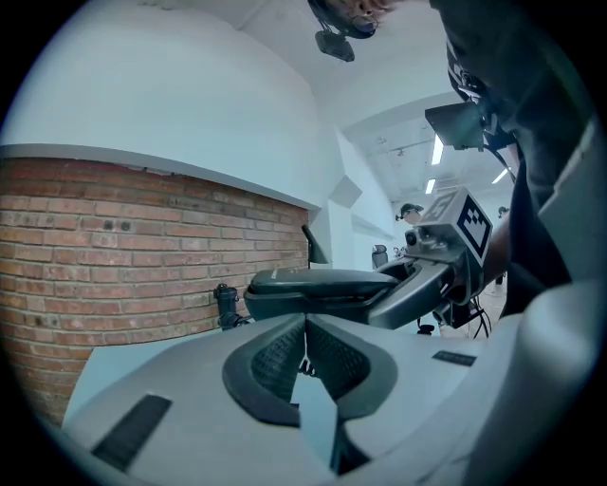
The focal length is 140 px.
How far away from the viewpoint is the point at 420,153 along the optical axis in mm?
2286

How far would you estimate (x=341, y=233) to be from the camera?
3.676 ft

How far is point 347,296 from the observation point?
12.5cm

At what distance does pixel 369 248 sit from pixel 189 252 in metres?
2.50

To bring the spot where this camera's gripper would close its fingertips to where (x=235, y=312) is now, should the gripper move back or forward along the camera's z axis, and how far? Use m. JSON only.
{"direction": "forward", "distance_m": 0.436}

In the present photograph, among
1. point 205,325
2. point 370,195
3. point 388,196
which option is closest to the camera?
point 205,325

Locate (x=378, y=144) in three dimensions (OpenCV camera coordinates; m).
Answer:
(1.484, -1.878, 2.275)

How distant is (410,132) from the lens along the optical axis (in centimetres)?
182.4

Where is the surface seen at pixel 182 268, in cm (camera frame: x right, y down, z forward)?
(-47.8, 10.7, 46.9)

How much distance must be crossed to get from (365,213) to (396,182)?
285.7cm

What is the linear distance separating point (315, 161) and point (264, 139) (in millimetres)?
479

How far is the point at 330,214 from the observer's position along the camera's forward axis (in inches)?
40.20

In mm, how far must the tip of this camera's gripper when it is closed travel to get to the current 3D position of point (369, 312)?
51

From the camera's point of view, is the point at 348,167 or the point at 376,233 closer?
the point at 348,167

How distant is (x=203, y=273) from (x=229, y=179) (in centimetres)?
42.0

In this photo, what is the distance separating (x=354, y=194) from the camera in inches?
45.72

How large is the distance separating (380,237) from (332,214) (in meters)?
2.74

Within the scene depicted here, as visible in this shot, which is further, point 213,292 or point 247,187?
point 247,187

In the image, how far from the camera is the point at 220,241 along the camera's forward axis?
1.985ft

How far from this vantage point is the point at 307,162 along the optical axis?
3.079 ft

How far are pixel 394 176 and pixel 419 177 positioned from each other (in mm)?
850

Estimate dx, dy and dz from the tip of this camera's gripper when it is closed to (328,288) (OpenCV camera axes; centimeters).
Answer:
(1.5, -1.2, 1.3)

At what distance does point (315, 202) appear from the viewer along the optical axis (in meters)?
0.97

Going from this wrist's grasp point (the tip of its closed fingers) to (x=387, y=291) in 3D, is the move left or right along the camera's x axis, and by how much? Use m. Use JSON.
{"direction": "right", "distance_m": 0.073}

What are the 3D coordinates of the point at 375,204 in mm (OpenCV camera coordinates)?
(1373, -697, 2491)

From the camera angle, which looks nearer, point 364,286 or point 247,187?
point 364,286

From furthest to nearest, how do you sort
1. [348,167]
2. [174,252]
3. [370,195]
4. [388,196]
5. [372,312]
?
[388,196] → [370,195] → [348,167] → [174,252] → [372,312]
